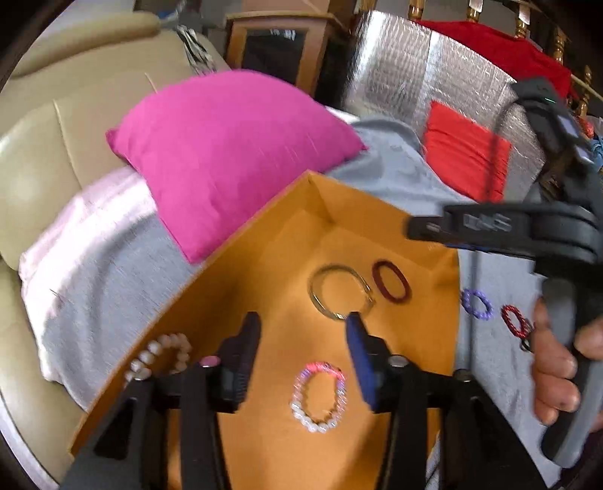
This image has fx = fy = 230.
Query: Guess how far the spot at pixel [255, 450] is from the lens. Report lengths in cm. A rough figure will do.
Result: Approximately 12 centimetres.
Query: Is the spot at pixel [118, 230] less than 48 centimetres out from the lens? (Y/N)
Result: Y.
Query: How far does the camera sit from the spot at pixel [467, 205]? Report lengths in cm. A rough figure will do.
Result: Approximately 9 centimetres.
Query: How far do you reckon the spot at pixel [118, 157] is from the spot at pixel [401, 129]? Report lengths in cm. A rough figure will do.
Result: Approximately 73 centimetres.
